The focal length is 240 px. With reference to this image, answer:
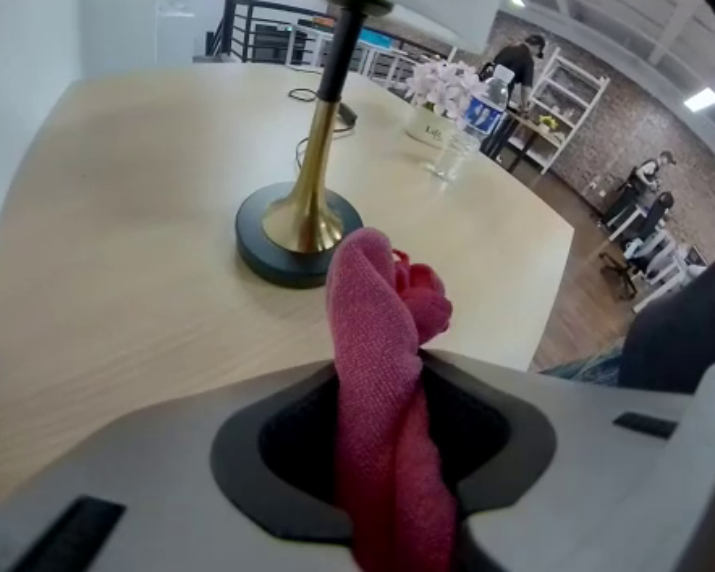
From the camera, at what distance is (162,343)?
0.521 feet

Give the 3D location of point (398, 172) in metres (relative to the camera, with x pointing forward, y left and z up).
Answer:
(0.377, -0.069, 0.192)

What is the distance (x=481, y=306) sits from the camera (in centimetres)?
26.2

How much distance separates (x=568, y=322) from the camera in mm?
1441

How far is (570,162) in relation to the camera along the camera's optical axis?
9.971 ft

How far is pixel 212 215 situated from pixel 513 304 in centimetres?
36.2

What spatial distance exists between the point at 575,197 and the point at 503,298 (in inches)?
190.75

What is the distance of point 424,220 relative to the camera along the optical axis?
1.052 ft

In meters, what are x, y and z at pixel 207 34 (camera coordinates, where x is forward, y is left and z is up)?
(2.637, 2.977, 4.435)

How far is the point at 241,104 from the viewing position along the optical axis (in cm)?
37.0

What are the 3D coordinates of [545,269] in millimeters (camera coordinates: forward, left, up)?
(340, -310, 15)

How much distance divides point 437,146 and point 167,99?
0.595 m

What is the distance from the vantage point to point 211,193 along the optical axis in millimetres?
242

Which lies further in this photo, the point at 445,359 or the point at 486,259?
the point at 486,259

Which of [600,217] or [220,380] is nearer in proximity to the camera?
[220,380]

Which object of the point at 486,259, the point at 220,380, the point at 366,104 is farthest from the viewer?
the point at 366,104

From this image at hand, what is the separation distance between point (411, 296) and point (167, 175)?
1.027 feet

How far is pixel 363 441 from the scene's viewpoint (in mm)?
86

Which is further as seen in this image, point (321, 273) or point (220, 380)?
point (321, 273)

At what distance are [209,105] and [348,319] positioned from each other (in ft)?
1.637

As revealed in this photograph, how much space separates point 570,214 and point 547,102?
83.06 inches

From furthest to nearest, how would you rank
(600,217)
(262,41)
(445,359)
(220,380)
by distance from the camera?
1. (600,217)
2. (262,41)
3. (220,380)
4. (445,359)

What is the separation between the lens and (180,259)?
195mm
